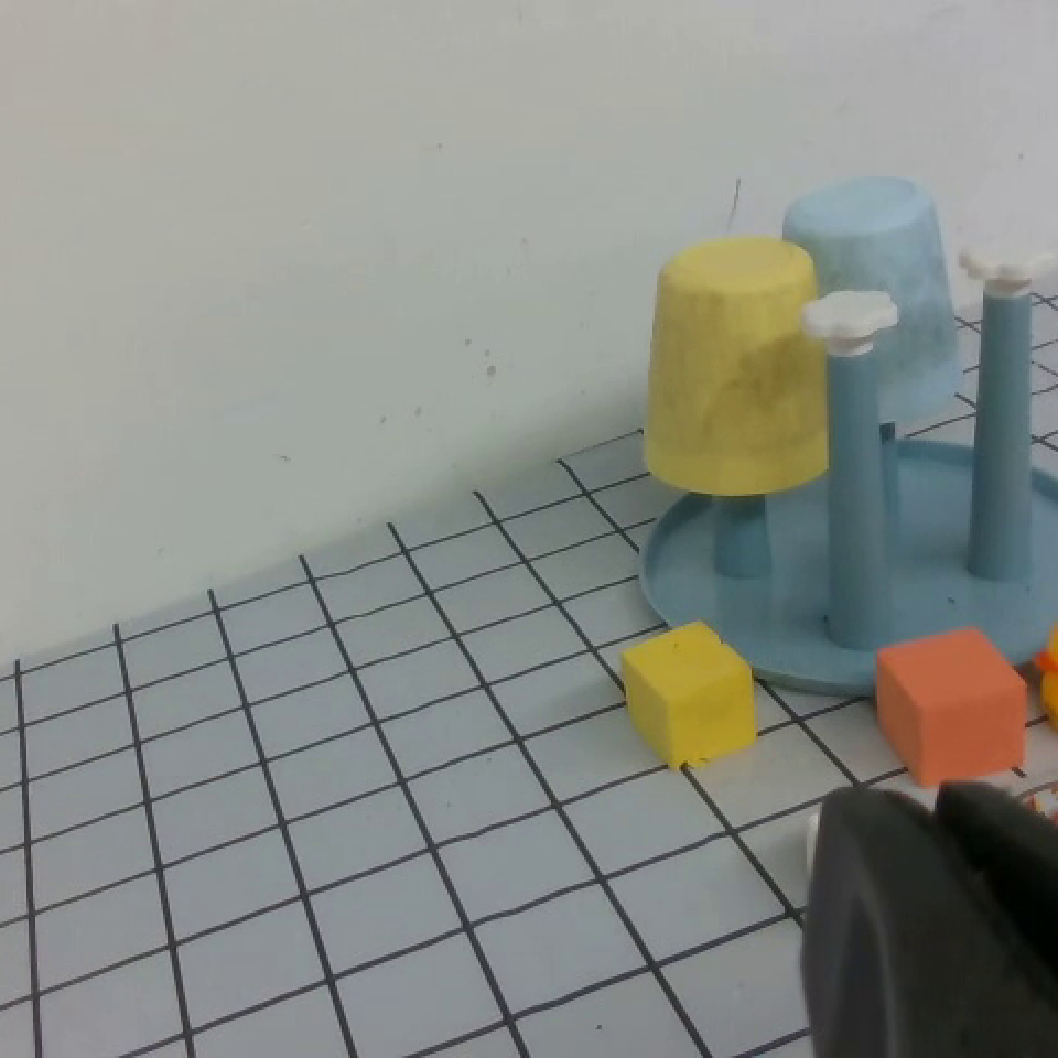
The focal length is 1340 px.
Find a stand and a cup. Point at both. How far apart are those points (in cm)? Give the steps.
Stand: at (931, 554), depth ~ 56.4 cm
Cup: at (876, 265), depth ~ 51.8 cm
Difference across the image ~ 11.8 cm
Depth difference = 56.4 - 51.8 = 4.6 cm
Total distance = sqrt(difference across the image**2 + depth difference**2) = sqrt(11.8**2 + 4.6**2) = 12.7 cm
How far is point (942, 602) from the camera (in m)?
0.53
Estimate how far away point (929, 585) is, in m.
0.55
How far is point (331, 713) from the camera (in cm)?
55.3
